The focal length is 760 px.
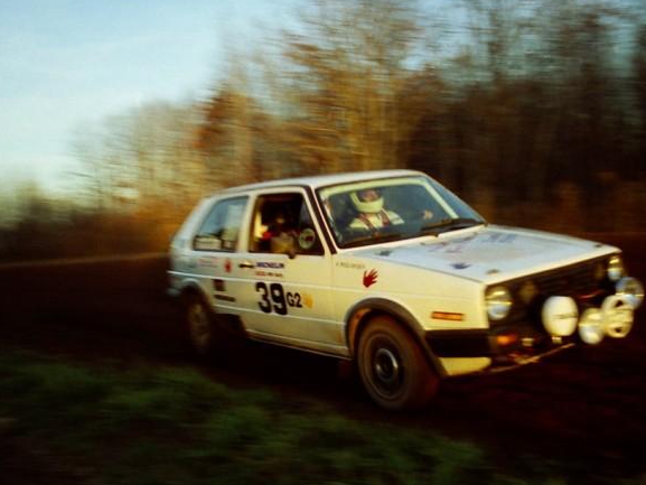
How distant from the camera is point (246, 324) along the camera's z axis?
744 centimetres

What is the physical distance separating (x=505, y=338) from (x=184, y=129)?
21261 mm

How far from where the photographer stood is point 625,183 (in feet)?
50.6

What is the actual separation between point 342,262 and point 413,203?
103 centimetres

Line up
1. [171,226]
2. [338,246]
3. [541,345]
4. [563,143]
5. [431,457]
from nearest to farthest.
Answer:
[431,457] → [541,345] → [338,246] → [563,143] → [171,226]

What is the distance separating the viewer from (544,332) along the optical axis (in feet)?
16.7

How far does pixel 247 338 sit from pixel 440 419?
258 centimetres

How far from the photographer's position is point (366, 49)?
18.2m

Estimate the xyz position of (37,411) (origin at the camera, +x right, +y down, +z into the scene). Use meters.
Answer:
(-2.15, 1.28, 5.94)

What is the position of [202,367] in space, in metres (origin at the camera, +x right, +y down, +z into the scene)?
(-1.22, 1.28, 7.84)

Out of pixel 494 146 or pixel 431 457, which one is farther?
pixel 494 146

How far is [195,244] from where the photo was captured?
8.32m

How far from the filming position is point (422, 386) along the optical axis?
5423mm

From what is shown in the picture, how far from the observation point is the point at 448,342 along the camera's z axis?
5.17 m

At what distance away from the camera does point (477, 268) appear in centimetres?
518

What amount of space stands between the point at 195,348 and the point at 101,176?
59.4 feet

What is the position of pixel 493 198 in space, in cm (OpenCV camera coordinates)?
(415, -107, 1824)

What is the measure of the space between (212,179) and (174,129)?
8.79 feet

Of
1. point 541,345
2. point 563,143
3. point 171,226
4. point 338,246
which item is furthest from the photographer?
point 171,226

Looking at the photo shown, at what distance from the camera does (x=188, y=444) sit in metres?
4.94

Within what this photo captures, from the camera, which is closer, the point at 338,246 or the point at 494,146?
the point at 338,246

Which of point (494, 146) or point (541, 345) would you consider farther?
point (494, 146)

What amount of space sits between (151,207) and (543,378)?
65.8 ft
